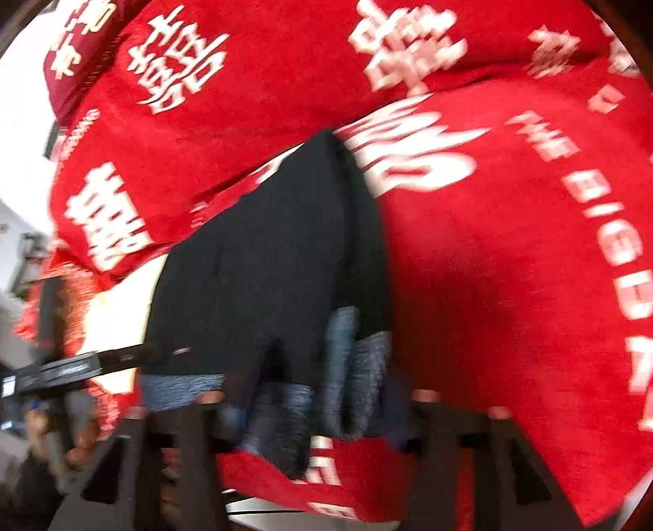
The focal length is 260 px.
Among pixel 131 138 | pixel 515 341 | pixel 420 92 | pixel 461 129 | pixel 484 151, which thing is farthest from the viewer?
pixel 131 138

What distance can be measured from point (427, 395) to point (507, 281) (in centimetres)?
9.4

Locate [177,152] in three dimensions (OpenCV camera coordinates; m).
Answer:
(-0.316, -0.250, 0.459)

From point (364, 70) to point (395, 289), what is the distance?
372mm

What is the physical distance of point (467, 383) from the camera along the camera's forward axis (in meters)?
0.113

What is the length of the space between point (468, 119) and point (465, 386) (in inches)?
11.03

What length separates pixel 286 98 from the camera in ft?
1.232

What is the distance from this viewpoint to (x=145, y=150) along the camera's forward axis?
462 mm

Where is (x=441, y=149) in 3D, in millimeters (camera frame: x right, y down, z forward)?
(114, -117, 223)

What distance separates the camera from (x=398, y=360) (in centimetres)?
14.1

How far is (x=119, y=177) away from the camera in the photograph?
50.6 centimetres

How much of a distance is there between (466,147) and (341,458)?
27.8cm

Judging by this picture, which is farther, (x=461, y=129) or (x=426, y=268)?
(x=461, y=129)

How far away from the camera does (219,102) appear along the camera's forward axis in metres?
0.386

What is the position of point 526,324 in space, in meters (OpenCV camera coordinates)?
(0.111, 0.030, 0.110)

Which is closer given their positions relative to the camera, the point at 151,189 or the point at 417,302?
the point at 417,302

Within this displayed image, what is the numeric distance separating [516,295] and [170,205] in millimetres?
666

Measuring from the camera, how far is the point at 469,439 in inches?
2.36

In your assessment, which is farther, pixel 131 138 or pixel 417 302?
pixel 131 138

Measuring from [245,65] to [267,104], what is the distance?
0.313ft

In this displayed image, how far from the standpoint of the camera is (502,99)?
0.762 feet

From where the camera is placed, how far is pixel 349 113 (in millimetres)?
404

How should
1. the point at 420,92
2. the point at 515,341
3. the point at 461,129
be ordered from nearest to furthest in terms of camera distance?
the point at 515,341 < the point at 461,129 < the point at 420,92
